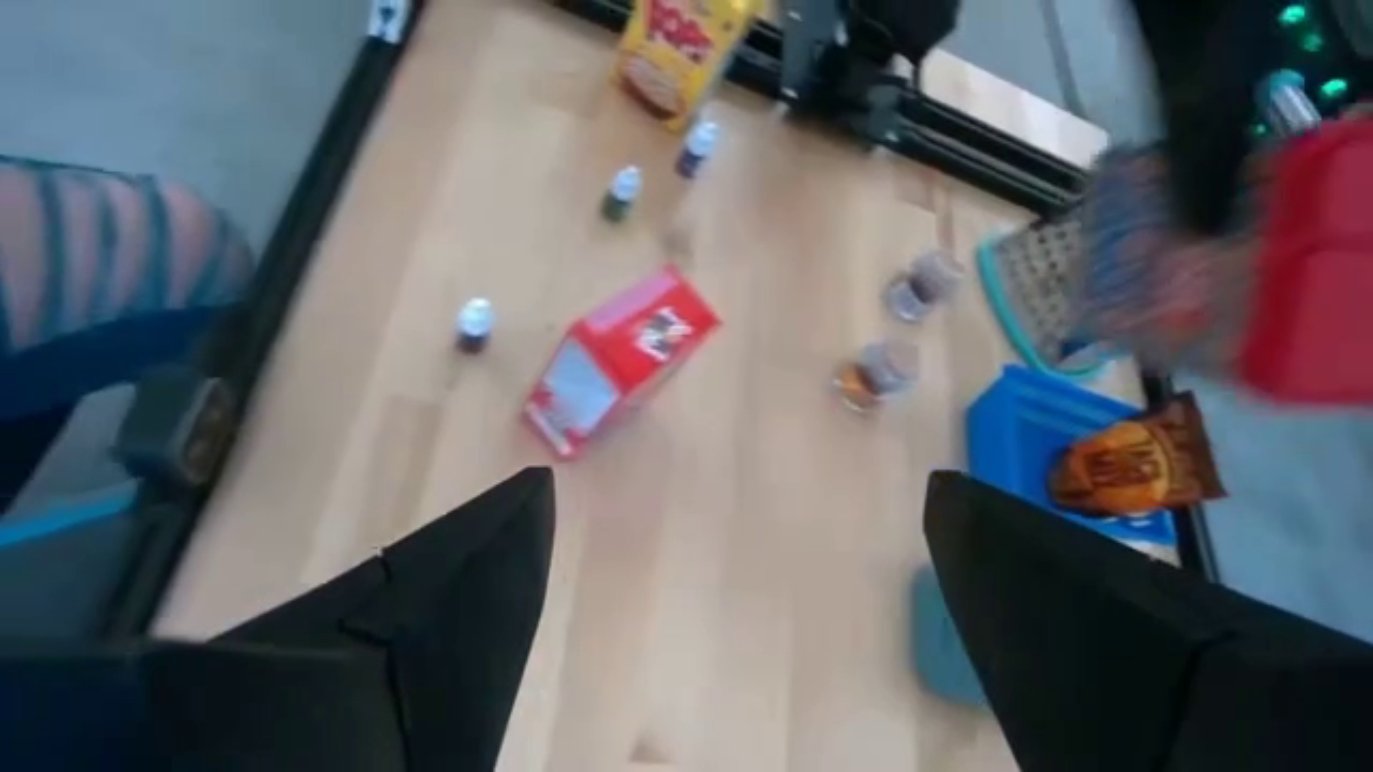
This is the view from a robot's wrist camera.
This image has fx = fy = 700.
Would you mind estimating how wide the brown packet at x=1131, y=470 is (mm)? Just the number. 69
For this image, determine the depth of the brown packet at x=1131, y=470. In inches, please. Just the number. 20.2
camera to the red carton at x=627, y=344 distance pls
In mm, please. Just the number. 331
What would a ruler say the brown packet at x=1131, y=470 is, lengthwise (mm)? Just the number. 115
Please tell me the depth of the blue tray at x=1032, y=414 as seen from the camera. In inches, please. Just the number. 22.8
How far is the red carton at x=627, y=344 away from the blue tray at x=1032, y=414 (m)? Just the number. 0.404
